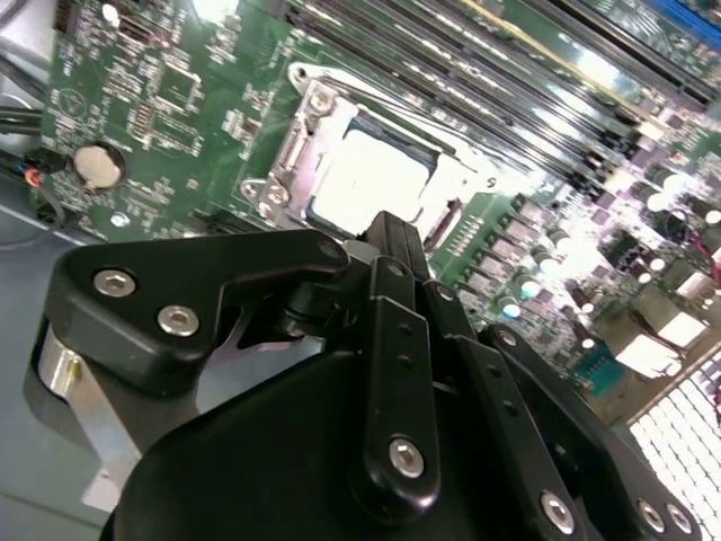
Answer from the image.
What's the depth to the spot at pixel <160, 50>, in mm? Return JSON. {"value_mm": 184}
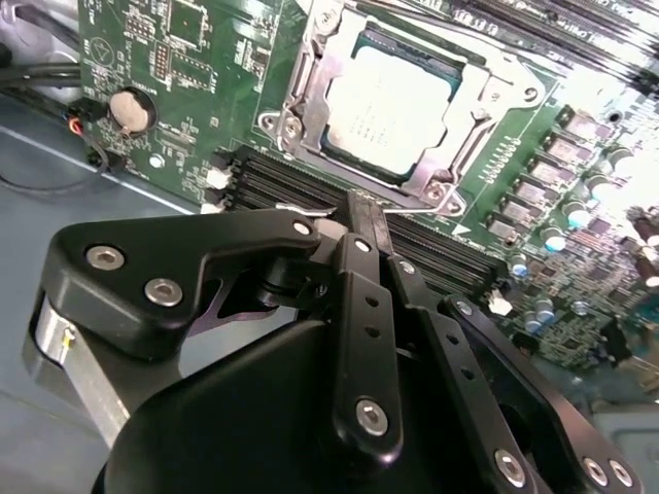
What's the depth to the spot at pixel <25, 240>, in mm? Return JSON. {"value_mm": 177}
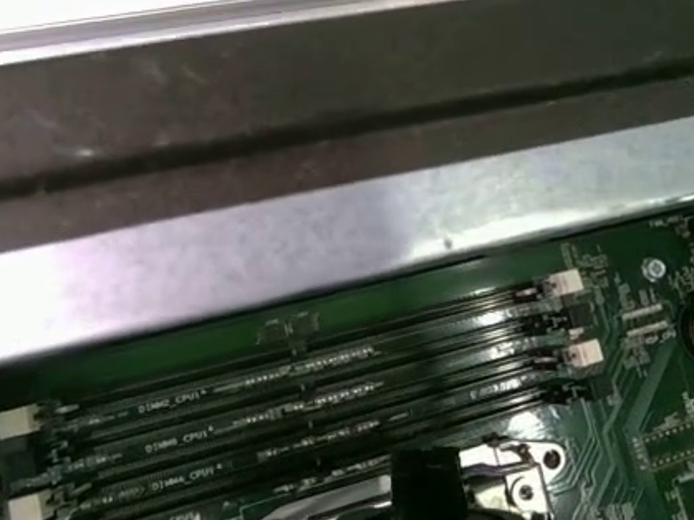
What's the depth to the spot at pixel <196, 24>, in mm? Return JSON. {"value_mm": 228}
